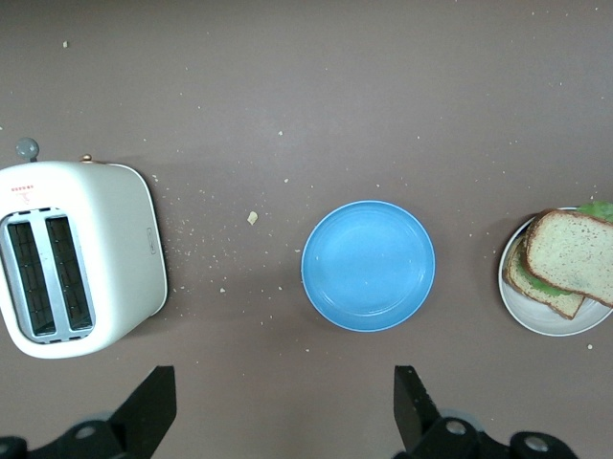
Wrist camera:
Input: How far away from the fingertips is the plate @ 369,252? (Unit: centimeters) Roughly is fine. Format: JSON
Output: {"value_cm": 41}
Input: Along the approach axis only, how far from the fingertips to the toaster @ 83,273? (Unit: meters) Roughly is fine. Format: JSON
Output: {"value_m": 0.24}
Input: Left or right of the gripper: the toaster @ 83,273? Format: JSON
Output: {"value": "left"}
